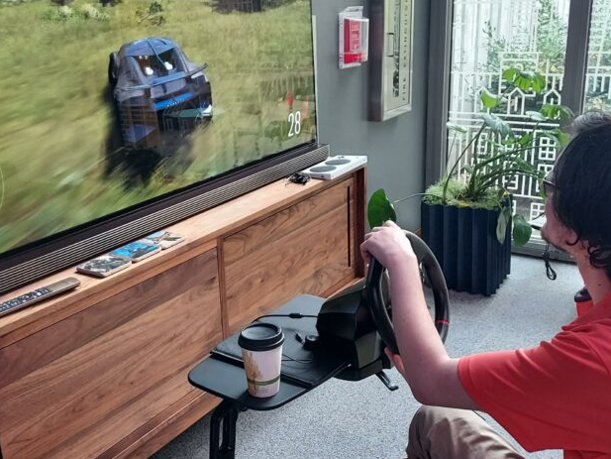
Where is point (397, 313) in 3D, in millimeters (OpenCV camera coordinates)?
(158, 145, 1221)

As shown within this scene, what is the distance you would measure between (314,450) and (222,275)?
24.9 inches

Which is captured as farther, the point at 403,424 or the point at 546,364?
the point at 403,424

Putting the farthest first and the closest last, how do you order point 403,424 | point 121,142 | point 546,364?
point 403,424
point 121,142
point 546,364

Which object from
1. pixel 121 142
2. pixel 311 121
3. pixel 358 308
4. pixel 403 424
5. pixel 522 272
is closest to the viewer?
pixel 358 308

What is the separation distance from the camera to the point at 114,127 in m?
1.91

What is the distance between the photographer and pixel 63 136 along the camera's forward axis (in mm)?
1769

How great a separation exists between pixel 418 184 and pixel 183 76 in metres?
2.14

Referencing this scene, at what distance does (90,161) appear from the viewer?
1.85 m

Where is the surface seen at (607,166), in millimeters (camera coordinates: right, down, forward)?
(467, -98, 1107)

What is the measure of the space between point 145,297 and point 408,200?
2254 mm

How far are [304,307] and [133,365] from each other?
66 cm

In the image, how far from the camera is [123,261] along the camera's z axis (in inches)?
72.4

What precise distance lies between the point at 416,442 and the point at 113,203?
3.46ft

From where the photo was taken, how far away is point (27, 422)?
161 centimetres

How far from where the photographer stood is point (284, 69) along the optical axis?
2.60m

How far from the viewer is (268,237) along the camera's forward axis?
237cm

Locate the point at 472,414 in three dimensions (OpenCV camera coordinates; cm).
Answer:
(34, 37, 143)

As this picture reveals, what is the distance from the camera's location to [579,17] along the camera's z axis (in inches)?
137

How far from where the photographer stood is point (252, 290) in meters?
2.34

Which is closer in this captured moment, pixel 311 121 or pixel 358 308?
pixel 358 308

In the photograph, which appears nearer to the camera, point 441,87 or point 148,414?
point 148,414

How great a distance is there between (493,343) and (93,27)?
6.47 feet
